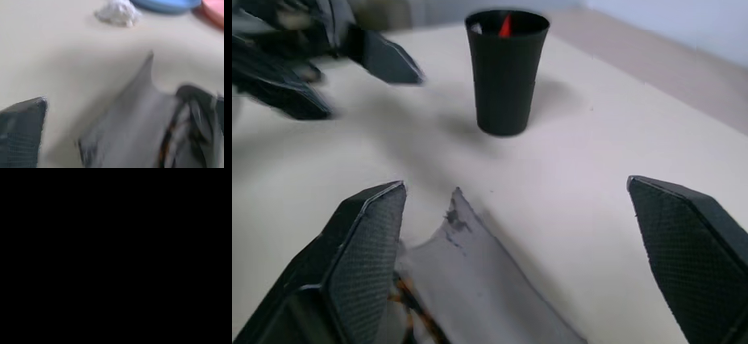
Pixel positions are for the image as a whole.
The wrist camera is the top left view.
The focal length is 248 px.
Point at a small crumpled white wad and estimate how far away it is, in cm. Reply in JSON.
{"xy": [117, 12], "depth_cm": 39.5}
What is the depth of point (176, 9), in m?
0.474
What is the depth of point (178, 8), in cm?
47.5
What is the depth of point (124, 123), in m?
0.249
